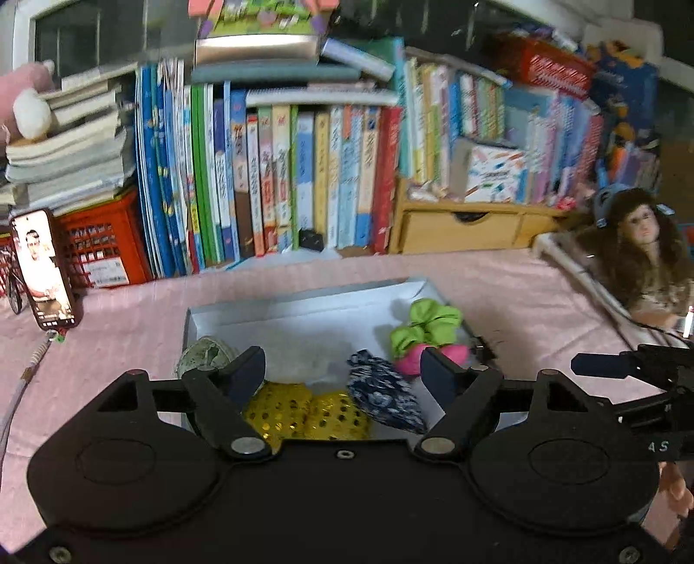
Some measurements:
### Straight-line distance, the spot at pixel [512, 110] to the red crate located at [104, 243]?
0.681 meters

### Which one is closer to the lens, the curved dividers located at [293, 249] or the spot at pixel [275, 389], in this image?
no curved dividers visible

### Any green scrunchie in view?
yep

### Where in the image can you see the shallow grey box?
[303, 300]

